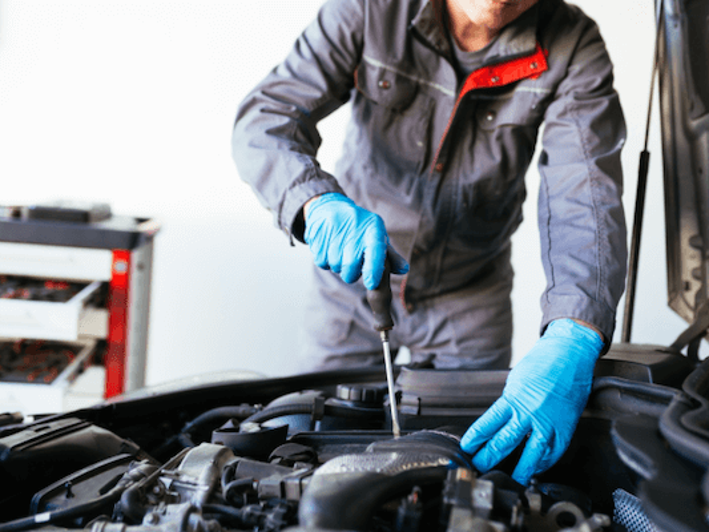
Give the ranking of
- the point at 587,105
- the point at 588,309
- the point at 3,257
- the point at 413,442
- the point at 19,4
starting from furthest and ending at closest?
the point at 19,4 → the point at 3,257 → the point at 587,105 → the point at 588,309 → the point at 413,442

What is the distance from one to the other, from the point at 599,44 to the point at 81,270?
5.40 ft

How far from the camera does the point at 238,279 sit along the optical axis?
2840 millimetres

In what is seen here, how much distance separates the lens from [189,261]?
9.31 feet

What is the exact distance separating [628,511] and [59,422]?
87cm

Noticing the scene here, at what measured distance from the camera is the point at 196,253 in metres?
2.83

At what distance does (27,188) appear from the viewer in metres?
2.78

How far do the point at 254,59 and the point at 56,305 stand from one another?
4.49ft

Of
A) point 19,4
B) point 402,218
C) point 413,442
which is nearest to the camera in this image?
point 413,442

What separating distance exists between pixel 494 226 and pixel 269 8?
1.60m

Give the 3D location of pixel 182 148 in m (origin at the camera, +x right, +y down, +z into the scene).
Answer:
(-0.76, -0.52, 2.74)

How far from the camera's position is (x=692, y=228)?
131cm

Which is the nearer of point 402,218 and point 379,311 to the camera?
point 379,311

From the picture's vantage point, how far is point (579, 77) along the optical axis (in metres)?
1.36

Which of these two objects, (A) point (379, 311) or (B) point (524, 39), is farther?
(B) point (524, 39)

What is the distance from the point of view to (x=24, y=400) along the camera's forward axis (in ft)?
6.18

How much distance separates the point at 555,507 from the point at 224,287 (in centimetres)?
233

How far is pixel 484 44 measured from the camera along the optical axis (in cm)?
142

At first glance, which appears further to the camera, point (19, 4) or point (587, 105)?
point (19, 4)

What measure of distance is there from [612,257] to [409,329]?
67 centimetres

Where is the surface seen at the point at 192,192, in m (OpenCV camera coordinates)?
(-0.73, -0.33, 2.77)

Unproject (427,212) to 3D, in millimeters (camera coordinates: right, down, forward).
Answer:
(184, -135, 1544)

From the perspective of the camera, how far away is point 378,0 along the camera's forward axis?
4.59ft
